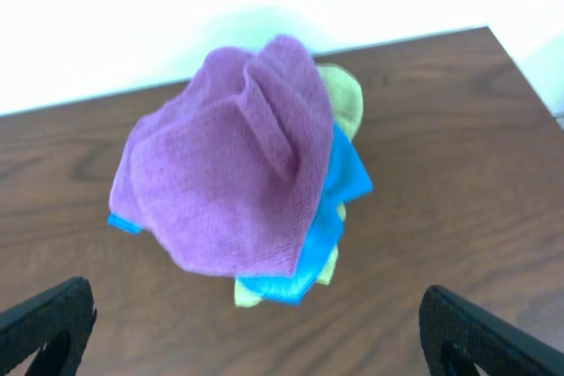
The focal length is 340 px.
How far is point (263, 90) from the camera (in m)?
0.261
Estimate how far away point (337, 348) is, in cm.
29.9
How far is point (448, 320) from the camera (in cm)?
8.0
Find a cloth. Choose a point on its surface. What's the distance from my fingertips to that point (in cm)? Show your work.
Where the fingertips would meet: pixel (254, 311), depth ≈ 9.5 cm
Cloth: pixel (219, 178), depth ≈ 26.9 cm
Ahead = object depth − fingertip depth = 26.9 − 9.5 = 17.4 cm
Right of the fingertips ≈ -2.7 cm
Down from the fingertips ≈ -4.2 cm
Straight-line distance = √(ahead² + right² + down²) = √(17.4² + (-2.7)² + (-4.2)²) = 18.1 cm
